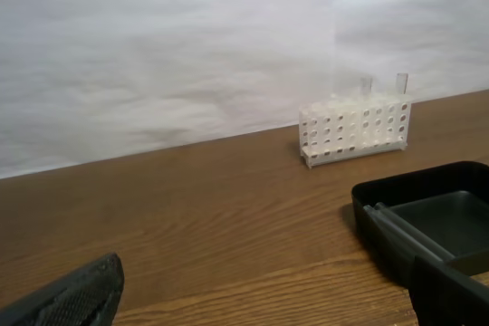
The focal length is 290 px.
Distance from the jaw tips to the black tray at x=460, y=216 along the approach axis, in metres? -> 0.229 m in the pointing direction.
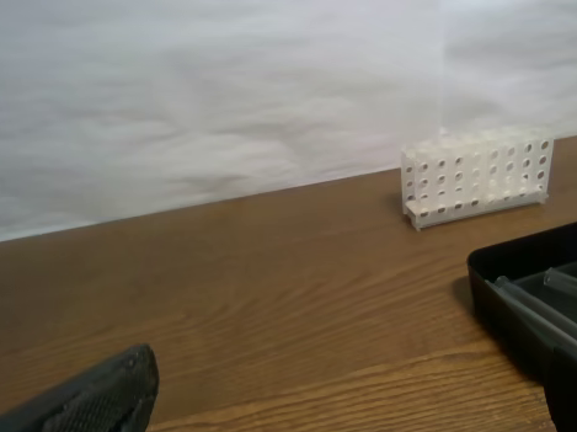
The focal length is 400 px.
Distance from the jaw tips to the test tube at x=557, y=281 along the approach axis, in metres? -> 0.251 m in the pointing direction.
